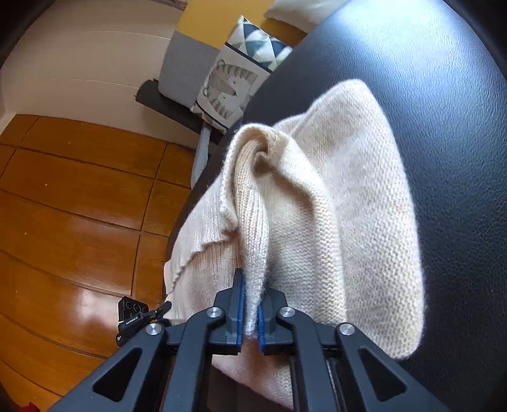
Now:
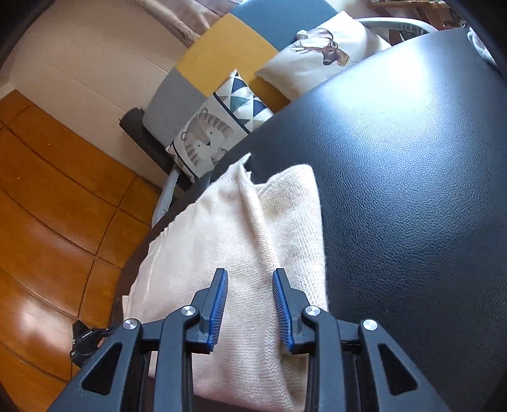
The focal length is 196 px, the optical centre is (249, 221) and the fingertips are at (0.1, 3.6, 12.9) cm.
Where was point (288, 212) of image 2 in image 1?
[349, 142]
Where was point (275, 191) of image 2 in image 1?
[326, 116]
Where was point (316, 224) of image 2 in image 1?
[395, 155]
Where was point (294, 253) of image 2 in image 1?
[370, 199]
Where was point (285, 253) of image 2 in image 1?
[355, 200]
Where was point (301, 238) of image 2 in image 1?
[378, 177]
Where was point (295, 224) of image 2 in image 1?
[365, 157]
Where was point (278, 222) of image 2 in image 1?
[336, 157]
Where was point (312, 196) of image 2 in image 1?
[379, 118]
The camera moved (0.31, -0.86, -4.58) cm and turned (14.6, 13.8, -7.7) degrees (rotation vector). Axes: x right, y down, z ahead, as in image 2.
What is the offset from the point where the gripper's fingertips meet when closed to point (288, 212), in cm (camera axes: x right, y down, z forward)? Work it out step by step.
Match in image 1: (349, 142)
Lens distortion: too large to triangulate
Estimated depth ~ 15.7 cm
Right of the camera = (x - centre x) * depth / focal length = (288 - 249) * 15.7 / 196 = 3.1 cm
Down from the camera = (y - centre y) * depth / focal length = (212 - 221) * 15.7 / 196 = -0.7 cm
Offset = (right, down, depth) - fingertips = (3.1, -0.7, 15.7) - (0.1, 3.6, 12.9) = (3.0, -4.3, 2.8) cm
Between the fingers? no
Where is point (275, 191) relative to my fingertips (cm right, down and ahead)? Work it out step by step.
Match in image 1: (326, 116)
Lens distortion: too large to triangulate
Estimated depth ~ 17.6 cm
Right of the camera = (x - centre x) * depth / focal length = (275 - 249) * 17.6 / 196 = 2.3 cm
Down from the camera = (y - centre y) * depth / focal length = (191 - 221) * 17.6 / 196 = -2.7 cm
Offset = (right, down, depth) - fingertips = (2.3, -2.7, 17.6) - (0.1, 3.6, 12.9) = (2.2, -6.3, 4.7) cm
Between the fingers? no
